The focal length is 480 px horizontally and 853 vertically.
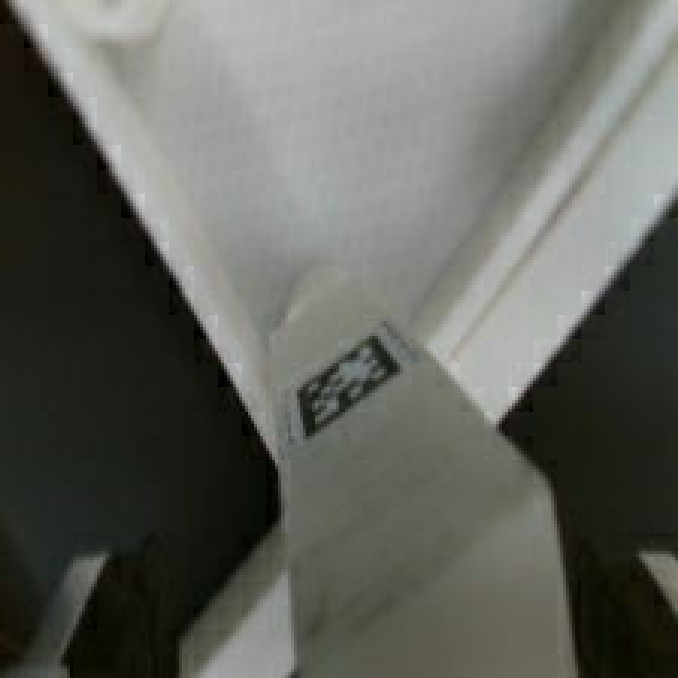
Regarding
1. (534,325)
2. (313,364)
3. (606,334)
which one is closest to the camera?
(313,364)

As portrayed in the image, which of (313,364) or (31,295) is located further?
(31,295)

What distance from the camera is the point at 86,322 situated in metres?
0.185

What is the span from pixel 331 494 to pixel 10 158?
16.2cm

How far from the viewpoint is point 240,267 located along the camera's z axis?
0.185 meters

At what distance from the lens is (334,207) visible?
18.3 centimetres

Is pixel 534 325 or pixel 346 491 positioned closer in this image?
pixel 346 491

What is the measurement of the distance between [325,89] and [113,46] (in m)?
0.075

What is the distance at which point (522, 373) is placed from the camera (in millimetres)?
168

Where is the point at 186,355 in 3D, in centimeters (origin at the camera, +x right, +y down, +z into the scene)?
(-6.2, 0.5, 18.9)

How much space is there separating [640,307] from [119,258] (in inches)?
8.12

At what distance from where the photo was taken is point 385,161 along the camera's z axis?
0.596ft

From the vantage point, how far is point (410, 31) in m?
0.175

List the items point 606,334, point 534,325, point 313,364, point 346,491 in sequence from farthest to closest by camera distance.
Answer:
1. point 606,334
2. point 534,325
3. point 313,364
4. point 346,491

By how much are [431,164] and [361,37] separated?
3.7cm

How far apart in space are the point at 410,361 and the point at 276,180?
0.317 ft

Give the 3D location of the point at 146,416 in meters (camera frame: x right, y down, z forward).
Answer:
(-0.079, 0.019, 0.191)

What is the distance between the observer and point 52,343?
0.608 ft

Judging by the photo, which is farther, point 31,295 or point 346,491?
point 31,295

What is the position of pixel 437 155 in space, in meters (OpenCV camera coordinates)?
(0.036, -0.038, 0.182)

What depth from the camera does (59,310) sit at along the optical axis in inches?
7.23

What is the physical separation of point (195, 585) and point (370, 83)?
0.136 meters

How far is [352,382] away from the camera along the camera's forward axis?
0.346ft
